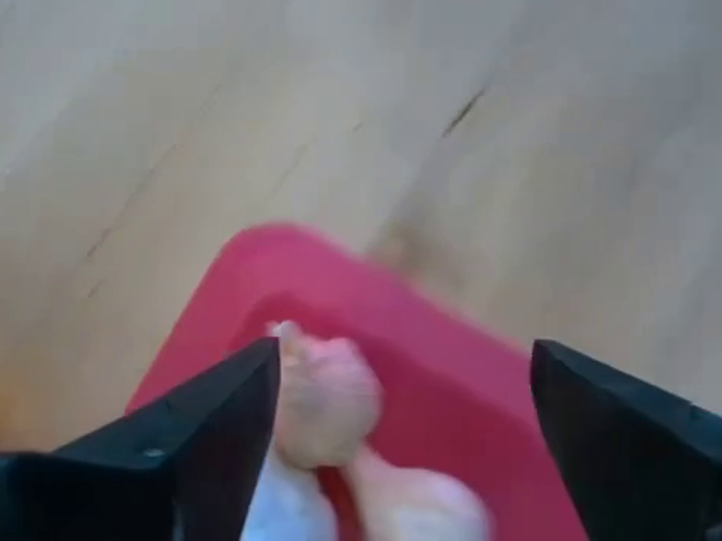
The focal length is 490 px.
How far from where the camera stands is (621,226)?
0.243m

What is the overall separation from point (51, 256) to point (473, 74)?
0.205 meters

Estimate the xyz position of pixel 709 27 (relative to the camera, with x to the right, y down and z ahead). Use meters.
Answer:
(0.190, -0.133, 0.271)

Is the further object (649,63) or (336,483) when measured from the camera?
(649,63)

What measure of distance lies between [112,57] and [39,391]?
14.2cm

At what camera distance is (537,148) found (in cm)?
24.0

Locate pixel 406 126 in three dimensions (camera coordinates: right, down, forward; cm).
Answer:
(2.1, -6.7, 22.8)

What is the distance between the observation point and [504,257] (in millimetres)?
228

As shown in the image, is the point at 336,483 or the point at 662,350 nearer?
the point at 336,483

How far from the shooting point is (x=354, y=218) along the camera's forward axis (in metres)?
0.217

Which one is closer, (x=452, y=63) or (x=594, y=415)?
(x=594, y=415)

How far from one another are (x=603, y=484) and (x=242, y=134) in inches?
7.34

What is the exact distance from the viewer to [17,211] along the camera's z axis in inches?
7.49

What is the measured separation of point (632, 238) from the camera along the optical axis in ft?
0.798

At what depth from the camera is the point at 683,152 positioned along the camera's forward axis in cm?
25.6

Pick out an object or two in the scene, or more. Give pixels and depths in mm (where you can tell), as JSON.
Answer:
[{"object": "garlic bulb", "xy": [310, 374]}, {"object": "basket", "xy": [464, 374], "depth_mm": 209}]

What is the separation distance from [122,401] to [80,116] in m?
0.120

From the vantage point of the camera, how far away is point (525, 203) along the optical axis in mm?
234
